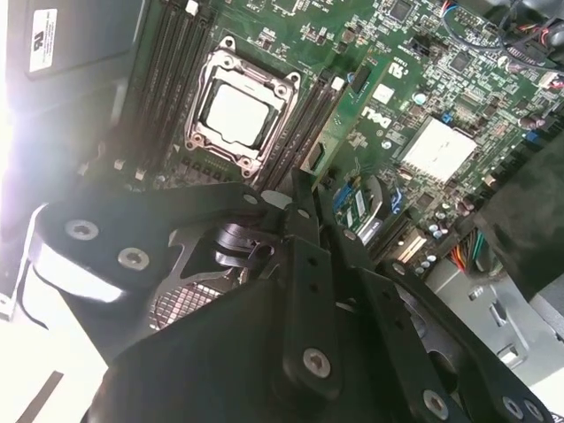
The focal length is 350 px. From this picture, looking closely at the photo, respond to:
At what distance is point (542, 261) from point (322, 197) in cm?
16.7

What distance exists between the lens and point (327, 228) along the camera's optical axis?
13.4cm

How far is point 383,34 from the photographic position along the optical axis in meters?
0.251

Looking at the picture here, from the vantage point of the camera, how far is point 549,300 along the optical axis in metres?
0.208

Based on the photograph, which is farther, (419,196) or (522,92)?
(419,196)

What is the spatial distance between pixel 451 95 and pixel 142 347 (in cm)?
28.2

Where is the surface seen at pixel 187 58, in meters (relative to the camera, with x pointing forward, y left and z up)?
(0.271, 0.074, 0.119)

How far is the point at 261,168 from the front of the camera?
31.2cm

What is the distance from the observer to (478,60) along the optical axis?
0.830 ft

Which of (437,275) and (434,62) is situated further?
(437,275)

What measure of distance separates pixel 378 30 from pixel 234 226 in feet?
0.690

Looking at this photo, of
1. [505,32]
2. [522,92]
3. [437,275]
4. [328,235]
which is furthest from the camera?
[437,275]

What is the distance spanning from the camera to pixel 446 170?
28.8cm

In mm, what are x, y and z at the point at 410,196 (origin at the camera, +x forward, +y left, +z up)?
(317, -116, 14)

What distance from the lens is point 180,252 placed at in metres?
0.099

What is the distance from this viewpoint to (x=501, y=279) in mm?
273

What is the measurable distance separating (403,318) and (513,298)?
219mm

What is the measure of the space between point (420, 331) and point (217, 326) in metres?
0.066

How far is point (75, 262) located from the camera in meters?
0.068

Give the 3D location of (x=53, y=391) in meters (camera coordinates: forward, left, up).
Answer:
(1.306, 0.858, -0.677)

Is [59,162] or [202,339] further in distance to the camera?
[59,162]

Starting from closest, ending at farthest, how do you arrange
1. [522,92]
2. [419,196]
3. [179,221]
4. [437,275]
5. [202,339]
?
[202,339], [179,221], [522,92], [419,196], [437,275]

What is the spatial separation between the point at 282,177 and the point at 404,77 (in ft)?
0.415
